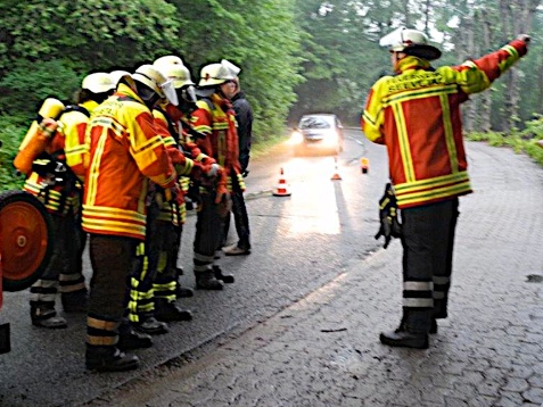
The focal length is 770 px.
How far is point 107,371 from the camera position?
5.16 metres

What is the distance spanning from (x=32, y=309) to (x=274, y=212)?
6952 millimetres

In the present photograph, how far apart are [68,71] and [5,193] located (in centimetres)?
1047

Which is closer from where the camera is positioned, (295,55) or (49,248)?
(49,248)

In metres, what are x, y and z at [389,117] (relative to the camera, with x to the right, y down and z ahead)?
(0.85, -0.62, 5.62)

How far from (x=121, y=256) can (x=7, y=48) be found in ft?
36.1

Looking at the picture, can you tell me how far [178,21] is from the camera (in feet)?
58.9

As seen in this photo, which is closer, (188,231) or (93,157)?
(93,157)

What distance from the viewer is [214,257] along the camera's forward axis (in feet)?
25.3

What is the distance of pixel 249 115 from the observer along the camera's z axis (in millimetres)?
9328

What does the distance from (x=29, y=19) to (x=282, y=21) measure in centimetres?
963

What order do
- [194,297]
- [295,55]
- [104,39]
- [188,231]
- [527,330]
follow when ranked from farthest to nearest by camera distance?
[295,55]
[104,39]
[188,231]
[194,297]
[527,330]

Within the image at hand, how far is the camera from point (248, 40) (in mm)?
20596

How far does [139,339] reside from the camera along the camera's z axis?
5698mm

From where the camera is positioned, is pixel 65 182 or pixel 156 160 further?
pixel 65 182

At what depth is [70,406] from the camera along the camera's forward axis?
4.54 meters

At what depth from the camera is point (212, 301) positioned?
7.10m

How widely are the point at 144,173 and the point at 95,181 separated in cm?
36

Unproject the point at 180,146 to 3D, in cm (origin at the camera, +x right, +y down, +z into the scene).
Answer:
(-78, -49, 654)

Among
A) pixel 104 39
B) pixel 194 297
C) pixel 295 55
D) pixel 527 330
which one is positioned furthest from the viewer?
pixel 295 55

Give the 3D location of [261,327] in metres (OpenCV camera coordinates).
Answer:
(-0.08, 1.01, 6.22)

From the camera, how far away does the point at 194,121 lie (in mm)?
7675

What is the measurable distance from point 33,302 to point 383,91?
10.8ft
